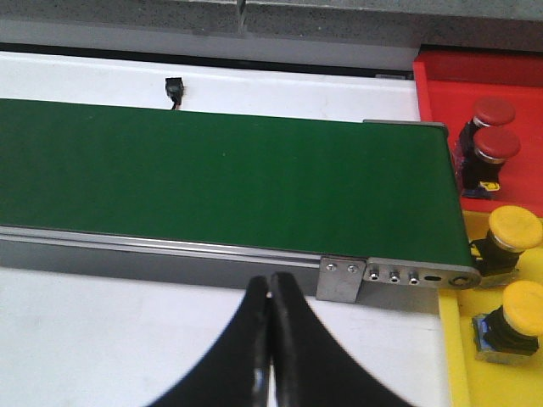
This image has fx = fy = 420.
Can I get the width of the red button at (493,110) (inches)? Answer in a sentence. That'd be about 1.4 inches.
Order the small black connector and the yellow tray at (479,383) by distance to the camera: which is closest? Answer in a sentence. The yellow tray is closest.
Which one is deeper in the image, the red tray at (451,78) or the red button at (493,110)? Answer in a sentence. The red tray is farther.
